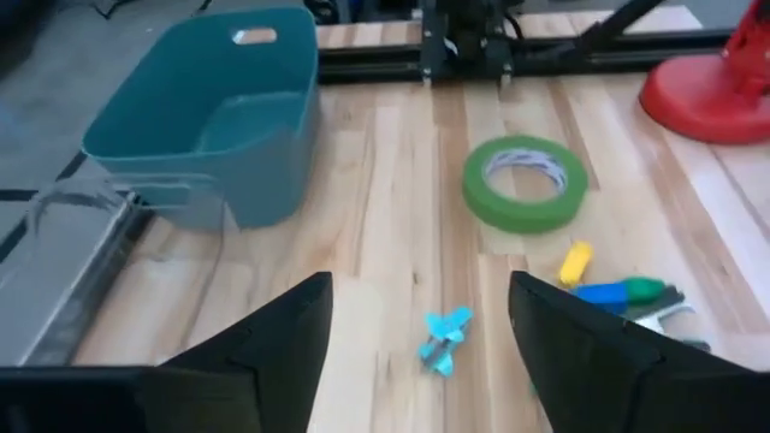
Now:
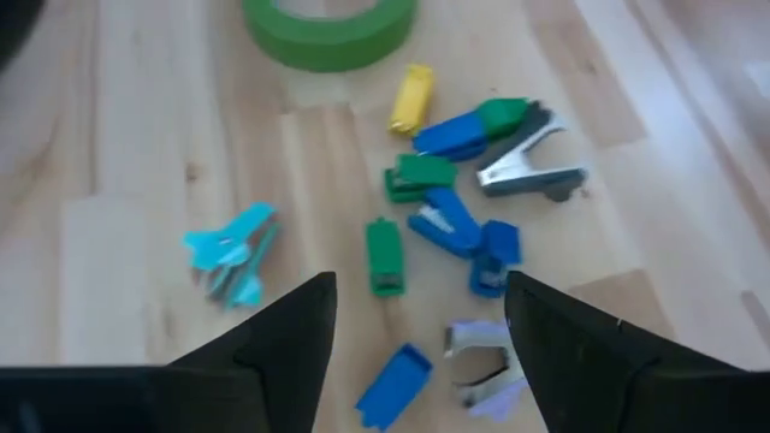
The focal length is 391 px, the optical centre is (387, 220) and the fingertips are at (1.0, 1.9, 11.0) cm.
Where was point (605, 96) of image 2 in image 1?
[734, 293]
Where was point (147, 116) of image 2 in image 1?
[393, 236]
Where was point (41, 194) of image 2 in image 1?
[327, 268]
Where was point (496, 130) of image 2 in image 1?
[636, 298]
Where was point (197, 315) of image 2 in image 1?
[408, 370]
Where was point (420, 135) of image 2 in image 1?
[577, 288]
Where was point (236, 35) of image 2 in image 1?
[454, 195]
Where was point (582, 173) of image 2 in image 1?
[706, 345]
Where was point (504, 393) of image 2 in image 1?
out of view
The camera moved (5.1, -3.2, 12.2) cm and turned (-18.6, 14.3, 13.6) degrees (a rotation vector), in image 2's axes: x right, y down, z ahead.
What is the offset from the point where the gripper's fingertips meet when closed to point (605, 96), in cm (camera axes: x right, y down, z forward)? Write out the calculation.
Same point in image 1: (734, 293)
Lens distortion: small, but the shift is too small to rely on once the turn is undone
Depth ≈ 25.3 cm
Right of the camera ≈ 14.3 cm
Down from the camera ≈ -8.1 cm
From the fingertips = (right, down, depth) − fingertips = (14.3, -8.1, 25.3) − (1.0, 1.9, 11.0) = (13.3, -10.0, 14.3) cm
Is that point where the fingertips would close? no
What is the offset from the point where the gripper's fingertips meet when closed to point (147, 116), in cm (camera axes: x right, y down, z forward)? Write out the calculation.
Same point in image 1: (393, 236)
Lens distortion: small
With the camera's turn undone = (393, 236) rotated by (18.6, -14.3, -13.6) degrees = (280, 115)
Parallax in x = 280 − 147 = 133 px
Pixels from centre = 280 − 387 = -107 px
Depth = (focal length × move right − pixels from centre × move ahead) ÷ parallax = (391 × 5.1 − (-107) × 12.2) ÷ 133 = (1994.1 − (-1305.4)) ÷ 133 = 3299.5 ÷ 133 = 24.8 cm
Right of the camera ≈ -15.4 cm
Down from the camera ≈ -6.7 cm
From the fingertips = (right, down, depth) − fingertips = (-15.4, -6.7, 24.8) − (1.0, 1.9, 11.0) = (-16.4, -8.6, 13.8) cm
Is that point where the fingertips would close? no
